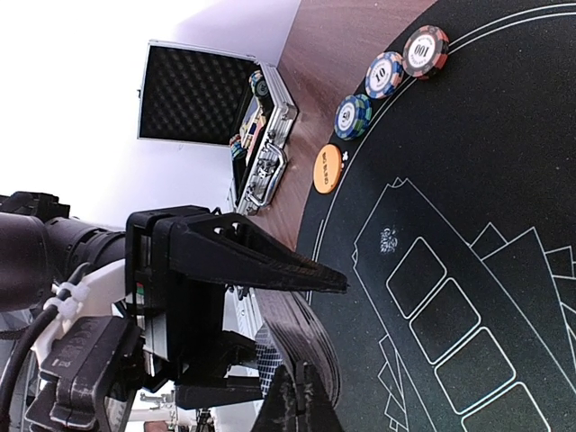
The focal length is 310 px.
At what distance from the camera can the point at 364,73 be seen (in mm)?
258

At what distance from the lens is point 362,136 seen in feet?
0.824

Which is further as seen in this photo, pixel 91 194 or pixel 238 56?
pixel 91 194

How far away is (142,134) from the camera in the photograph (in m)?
0.557

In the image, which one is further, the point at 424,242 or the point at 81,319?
the point at 424,242

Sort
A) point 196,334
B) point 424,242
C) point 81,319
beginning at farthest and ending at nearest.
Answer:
point 424,242 > point 196,334 > point 81,319

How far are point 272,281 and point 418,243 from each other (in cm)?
10.4

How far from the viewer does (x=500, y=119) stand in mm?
130

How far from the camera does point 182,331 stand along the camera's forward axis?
0.141 metres

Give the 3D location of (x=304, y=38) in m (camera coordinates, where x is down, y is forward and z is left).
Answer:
(-0.266, 0.412, -0.019)

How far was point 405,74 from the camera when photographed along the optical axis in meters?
0.203

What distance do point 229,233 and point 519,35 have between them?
0.636ft

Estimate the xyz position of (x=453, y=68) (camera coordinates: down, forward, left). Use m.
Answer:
(-0.092, 0.160, -0.102)

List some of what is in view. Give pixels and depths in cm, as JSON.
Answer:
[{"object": "cards", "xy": [310, 346], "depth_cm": 10.8}]

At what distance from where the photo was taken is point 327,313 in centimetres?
27.1

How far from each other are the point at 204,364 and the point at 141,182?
62.5 cm

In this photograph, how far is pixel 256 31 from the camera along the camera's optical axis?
1.677 ft

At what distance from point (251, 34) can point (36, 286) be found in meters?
0.550
